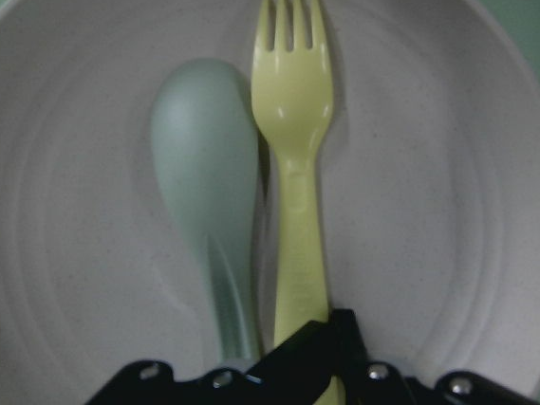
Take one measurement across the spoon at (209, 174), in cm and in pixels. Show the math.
Actual span ~ 10.4 cm
Edge pixels: (190, 63), (243, 360)
Span in the image = sqrt((243 - 190)**2 + (360 - 63)**2) = 302 px
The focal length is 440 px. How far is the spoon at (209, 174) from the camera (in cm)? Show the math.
Depth = focal length * actual span / span in the image = 440 * 10.4 / 302 = 15.2 cm
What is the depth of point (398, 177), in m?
0.156
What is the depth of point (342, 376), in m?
0.130
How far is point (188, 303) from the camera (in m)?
0.156
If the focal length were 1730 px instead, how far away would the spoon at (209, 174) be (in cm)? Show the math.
Depth = focal length * actual span / span in the image = 1730 * 10.4 / 302 = 59.6 cm
